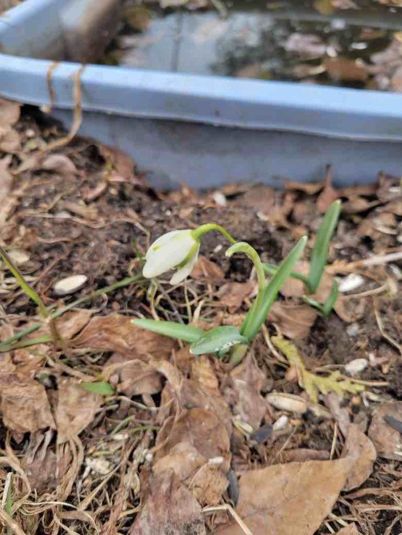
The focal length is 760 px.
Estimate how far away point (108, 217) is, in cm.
32.1
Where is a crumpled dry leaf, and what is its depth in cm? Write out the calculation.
Position in the image: (123, 337)
Edges: (80, 333), (173, 346)
Size in pixels = sqrt((173 - 80)**2 + (346 - 333)**2) = 94 px
Physical size ~ 3.4 cm
Depth = focal length * physical size / size in pixels = 760 * 3.4 / 94 = 27.5 cm
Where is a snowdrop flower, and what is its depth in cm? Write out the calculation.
Position in the image: (172, 255)
Edges: (143, 275), (198, 238)
Size in pixels = sqrt((198 - 143)**2 + (275 - 238)**2) = 66 px
Physical size ~ 1.9 cm
Depth = focal length * physical size / size in pixels = 760 * 1.9 / 66 = 21.9 cm
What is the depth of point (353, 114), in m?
0.300
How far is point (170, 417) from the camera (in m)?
0.254
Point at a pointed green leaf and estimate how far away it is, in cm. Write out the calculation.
Position in the image: (270, 292)
Edges: (244, 335), (305, 236)
Size in pixels = sqrt((305 - 244)**2 + (335 - 236)**2) = 116 px
Physical size ~ 3.9 cm
Depth = focal length * physical size / size in pixels = 760 * 3.9 / 116 = 25.6 cm
